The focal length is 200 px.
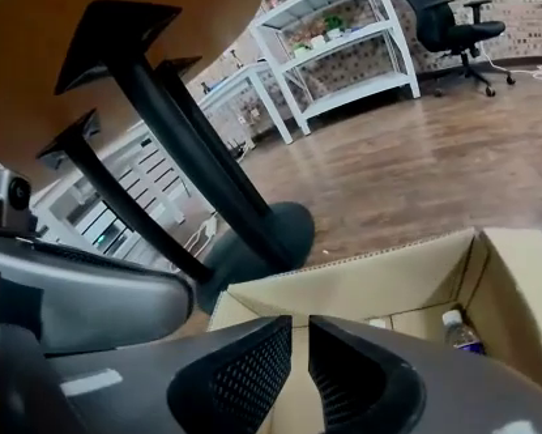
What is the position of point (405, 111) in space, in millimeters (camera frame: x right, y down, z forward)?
(859, -703, 1011)

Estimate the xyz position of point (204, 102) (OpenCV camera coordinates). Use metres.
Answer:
(-0.649, -1.065, 1.687)

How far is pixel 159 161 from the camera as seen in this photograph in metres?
2.840

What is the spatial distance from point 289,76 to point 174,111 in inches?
74.21

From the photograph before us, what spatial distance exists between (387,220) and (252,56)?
2.348m

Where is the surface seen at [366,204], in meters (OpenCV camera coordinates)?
(0.323, -0.043, 0.616)

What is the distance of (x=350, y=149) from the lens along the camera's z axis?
3.245 feet

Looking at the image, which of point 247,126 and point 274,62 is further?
point 247,126

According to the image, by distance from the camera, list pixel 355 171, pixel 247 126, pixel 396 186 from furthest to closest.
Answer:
pixel 247 126
pixel 355 171
pixel 396 186

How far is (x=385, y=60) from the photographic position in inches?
55.14

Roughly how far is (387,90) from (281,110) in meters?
1.206

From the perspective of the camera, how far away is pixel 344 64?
5.259ft

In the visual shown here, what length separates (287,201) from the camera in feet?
2.971

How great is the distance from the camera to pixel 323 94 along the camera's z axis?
189.5 cm

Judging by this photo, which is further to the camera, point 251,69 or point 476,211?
point 251,69

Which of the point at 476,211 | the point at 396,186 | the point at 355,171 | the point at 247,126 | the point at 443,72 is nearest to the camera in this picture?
the point at 476,211

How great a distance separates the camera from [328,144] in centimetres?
121.4

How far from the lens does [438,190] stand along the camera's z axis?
473 mm

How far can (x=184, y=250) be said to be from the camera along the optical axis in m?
0.750

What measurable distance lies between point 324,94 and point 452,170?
6.025ft

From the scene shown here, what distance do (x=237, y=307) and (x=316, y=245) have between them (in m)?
0.340

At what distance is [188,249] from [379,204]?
1048 millimetres

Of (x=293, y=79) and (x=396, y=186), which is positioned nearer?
(x=396, y=186)
